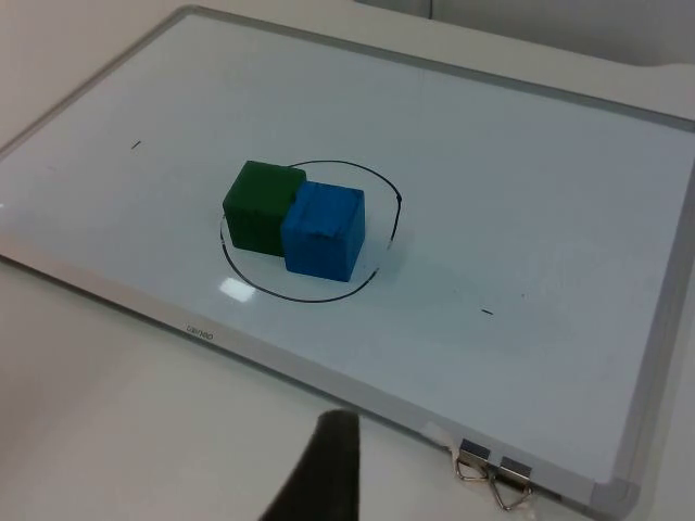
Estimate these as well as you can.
The Euclidean distance from the spot at pixel (425,276) to the circle at (316,299) measures 0.08 m.
The camera sees the circle at (316,299) at a depth of 0.48 m.
Going straight from the spot at pixel (456,279) to the spot at pixel (91,271) covers 0.28 m.
